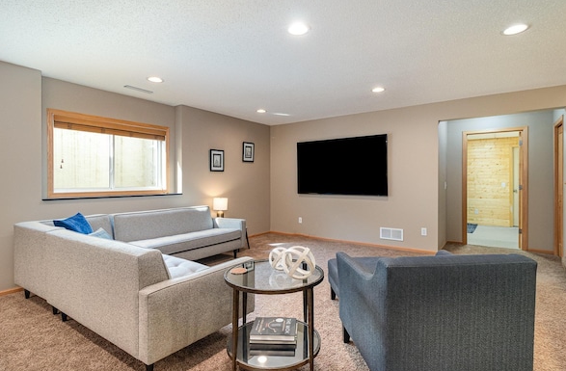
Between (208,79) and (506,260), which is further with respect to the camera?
(208,79)

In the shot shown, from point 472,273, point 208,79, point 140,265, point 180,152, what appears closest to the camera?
point 472,273

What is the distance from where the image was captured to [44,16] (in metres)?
2.13

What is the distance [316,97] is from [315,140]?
5.16 feet

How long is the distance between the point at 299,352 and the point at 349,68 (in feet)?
8.66

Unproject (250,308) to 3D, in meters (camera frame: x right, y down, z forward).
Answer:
(-0.26, 0.96, 2.32)

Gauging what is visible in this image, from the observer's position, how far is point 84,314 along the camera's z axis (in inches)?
81.0

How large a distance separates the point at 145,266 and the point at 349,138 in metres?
4.29

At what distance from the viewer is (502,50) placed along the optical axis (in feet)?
8.60

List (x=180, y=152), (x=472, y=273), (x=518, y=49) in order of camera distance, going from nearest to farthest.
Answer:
1. (x=472, y=273)
2. (x=518, y=49)
3. (x=180, y=152)

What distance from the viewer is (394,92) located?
12.9ft

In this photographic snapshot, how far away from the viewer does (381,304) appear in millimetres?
1373

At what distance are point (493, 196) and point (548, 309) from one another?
5900 mm

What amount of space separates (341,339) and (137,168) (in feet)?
12.1

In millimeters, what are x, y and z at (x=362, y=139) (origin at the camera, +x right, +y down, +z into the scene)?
(1370, -803, 5132)

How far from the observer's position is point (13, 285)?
10.1 feet

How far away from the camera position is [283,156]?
6.18m

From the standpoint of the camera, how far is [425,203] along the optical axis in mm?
4576

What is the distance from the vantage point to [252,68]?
3.08 meters

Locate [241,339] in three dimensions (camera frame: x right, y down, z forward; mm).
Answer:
(-257, 958, 1849)

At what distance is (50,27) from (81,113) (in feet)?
5.24

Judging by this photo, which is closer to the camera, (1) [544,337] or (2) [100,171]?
(1) [544,337]

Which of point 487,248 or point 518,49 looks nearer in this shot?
point 518,49
